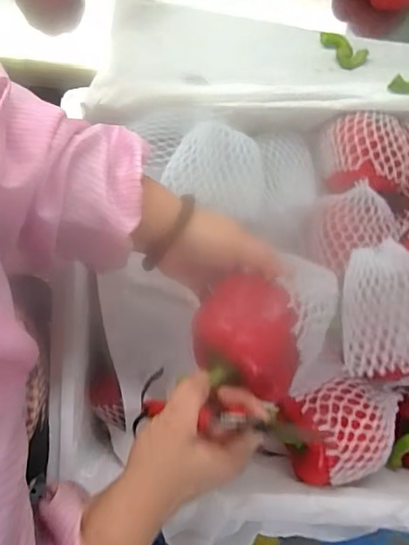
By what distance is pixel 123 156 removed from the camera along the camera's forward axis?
0.349 meters

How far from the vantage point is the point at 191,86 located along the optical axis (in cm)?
47.9

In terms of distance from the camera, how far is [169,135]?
47.9cm

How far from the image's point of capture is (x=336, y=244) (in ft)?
1.584

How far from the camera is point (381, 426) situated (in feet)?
1.565

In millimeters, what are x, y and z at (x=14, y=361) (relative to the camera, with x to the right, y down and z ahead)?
(-112, 50, 264)

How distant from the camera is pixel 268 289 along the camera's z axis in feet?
1.258

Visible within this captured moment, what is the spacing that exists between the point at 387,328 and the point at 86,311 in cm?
30.2

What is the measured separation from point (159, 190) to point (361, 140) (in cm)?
23.3

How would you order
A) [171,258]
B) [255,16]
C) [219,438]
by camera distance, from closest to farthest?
1. [219,438]
2. [171,258]
3. [255,16]

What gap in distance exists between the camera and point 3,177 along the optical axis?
0.300 m

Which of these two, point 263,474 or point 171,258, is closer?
point 171,258

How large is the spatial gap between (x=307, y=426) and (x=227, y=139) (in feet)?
0.944

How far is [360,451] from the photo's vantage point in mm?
470

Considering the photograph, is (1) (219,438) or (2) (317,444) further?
(2) (317,444)

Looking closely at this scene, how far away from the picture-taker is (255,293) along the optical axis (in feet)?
1.251

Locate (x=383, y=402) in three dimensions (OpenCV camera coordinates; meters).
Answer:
(0.172, 0.123, 0.489)

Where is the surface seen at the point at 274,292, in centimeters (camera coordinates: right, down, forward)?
(5.4, 1.3, 37.9)

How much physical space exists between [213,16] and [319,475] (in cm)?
53.6

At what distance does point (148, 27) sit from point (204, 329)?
0.415m

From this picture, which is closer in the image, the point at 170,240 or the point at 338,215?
the point at 170,240

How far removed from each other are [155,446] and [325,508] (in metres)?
0.214

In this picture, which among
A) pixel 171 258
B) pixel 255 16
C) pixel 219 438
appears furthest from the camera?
pixel 255 16
